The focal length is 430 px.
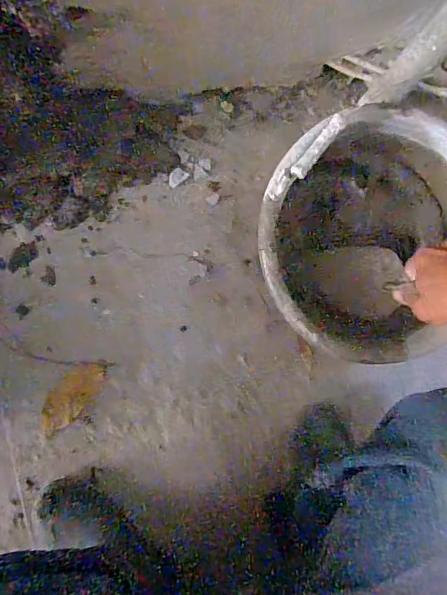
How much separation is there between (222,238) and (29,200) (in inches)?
11.62

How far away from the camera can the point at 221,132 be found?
2.236 ft

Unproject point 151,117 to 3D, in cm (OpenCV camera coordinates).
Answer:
(-10.9, -27.1, 64.1)

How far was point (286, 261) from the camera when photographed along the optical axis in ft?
1.796

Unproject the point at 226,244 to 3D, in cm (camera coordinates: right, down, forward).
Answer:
(0.4, -8.4, 68.5)

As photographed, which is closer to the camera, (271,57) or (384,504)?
(384,504)

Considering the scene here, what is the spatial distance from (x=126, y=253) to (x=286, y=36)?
409 millimetres

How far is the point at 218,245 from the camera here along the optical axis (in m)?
0.682

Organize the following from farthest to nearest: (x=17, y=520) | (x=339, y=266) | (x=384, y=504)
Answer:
(x=17, y=520)
(x=339, y=266)
(x=384, y=504)

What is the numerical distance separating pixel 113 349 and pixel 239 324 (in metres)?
0.202

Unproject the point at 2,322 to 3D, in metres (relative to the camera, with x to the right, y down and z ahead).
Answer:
(-0.341, 0.038, 0.666)

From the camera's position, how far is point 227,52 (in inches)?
25.48

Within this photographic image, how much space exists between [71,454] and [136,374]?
5.88 inches

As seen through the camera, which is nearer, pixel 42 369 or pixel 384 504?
pixel 384 504

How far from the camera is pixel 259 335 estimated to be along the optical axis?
0.688 meters

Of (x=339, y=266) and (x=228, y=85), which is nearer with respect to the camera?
(x=339, y=266)

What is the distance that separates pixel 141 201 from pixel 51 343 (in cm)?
26.0

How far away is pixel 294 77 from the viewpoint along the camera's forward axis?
673mm

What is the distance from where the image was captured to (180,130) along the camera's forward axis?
0.659 meters

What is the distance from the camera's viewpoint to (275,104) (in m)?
0.688

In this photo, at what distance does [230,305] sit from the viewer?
26.98 inches

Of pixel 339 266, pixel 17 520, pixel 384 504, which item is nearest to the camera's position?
pixel 384 504

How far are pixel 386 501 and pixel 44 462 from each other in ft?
1.571
